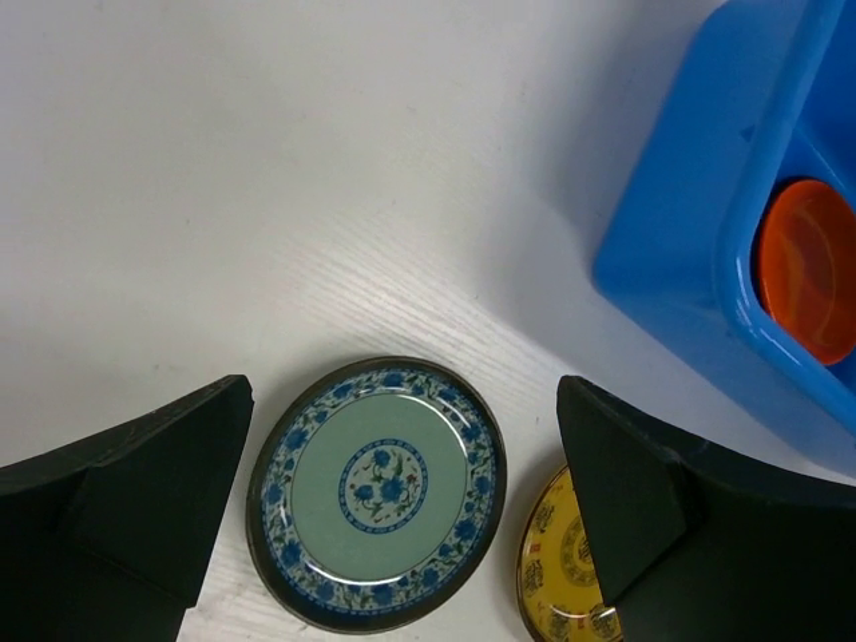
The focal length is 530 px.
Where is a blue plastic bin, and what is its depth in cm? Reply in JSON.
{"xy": [759, 110], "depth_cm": 25.7}
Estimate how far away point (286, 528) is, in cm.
26.9
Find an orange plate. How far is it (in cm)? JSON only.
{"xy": [807, 244], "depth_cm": 43.5}
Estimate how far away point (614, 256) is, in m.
0.335
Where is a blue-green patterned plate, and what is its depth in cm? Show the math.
Location: (376, 500)
Edge pixels: (275, 596), (476, 395)
Apparent span = sqrt((476 - 275)^2 + (596 - 395)^2) = 284 px
True span: about 14.8 cm
Depth = focal length * true span / apparent span = 530 * 14.8 / 284 = 27.6 cm
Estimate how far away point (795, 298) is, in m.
0.425
